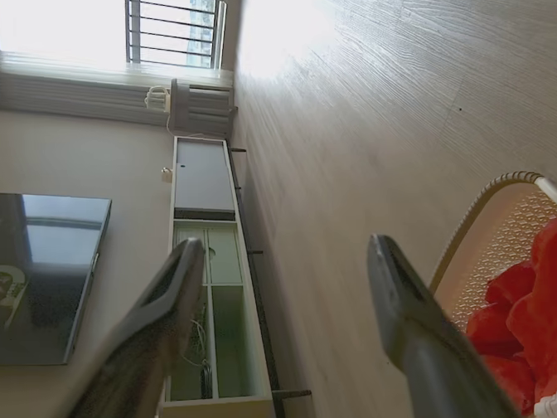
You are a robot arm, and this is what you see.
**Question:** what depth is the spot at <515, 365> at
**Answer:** About 471 mm

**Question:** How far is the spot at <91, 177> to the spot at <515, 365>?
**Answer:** About 3312 mm

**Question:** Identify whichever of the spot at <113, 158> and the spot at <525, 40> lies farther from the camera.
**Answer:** The spot at <113, 158>

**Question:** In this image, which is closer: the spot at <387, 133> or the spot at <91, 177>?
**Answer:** The spot at <387, 133>

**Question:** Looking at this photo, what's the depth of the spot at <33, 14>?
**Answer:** About 3575 mm

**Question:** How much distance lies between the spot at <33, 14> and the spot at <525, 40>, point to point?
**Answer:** About 4241 mm

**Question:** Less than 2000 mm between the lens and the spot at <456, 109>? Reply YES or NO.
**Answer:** YES

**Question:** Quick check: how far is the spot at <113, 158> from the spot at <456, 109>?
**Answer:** About 3285 mm

